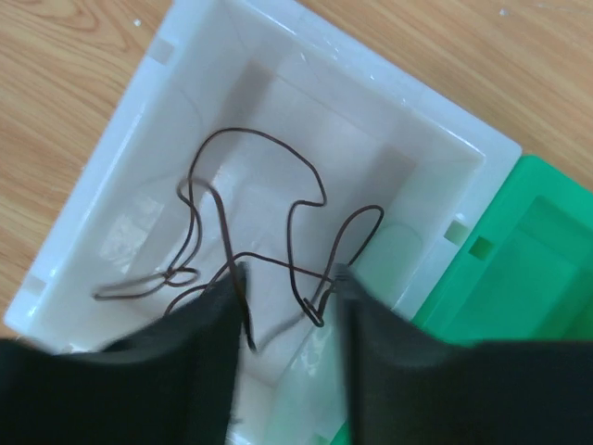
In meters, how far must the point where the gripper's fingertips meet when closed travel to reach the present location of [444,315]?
0.055

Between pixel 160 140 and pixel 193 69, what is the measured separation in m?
0.030

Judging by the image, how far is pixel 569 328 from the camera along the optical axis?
0.692 ft

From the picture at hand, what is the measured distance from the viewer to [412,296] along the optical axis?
135mm

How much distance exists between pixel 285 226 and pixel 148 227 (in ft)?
0.229

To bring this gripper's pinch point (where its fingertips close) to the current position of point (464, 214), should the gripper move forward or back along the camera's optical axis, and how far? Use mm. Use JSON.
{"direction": "back", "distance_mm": 19}

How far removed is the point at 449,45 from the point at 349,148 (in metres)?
0.072

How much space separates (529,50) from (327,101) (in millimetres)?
108

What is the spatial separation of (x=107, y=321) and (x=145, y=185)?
2.98 inches

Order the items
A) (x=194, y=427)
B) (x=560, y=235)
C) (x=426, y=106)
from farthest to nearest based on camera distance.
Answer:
(x=560, y=235)
(x=426, y=106)
(x=194, y=427)

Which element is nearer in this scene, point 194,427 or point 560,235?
point 194,427

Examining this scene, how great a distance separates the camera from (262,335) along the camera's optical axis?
0.218m

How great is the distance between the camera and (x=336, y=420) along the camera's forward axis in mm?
140

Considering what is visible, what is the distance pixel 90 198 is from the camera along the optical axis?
13.3 centimetres

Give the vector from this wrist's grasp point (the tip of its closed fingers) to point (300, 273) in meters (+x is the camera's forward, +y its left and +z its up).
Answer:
(0.064, -0.004, -0.009)

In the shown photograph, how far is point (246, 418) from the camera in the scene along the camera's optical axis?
7.40 inches

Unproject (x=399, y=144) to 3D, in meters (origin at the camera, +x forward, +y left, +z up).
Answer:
(0.182, -0.048, 0.036)

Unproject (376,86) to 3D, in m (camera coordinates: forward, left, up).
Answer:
(0.126, -0.026, 0.043)

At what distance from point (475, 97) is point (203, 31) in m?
0.142

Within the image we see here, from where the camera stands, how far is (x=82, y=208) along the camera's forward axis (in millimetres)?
133

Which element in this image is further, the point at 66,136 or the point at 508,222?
the point at 66,136

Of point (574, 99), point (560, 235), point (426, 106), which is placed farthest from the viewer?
point (574, 99)

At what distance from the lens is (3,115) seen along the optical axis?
20.6 cm

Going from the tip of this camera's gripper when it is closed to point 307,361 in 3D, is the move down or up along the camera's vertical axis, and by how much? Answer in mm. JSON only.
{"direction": "down", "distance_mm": 49}

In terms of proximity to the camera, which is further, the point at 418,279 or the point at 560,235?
the point at 560,235

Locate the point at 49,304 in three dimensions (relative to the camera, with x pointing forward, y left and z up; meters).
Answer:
(0.142, 0.087, -0.029)

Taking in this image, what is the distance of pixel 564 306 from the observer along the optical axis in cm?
21.2
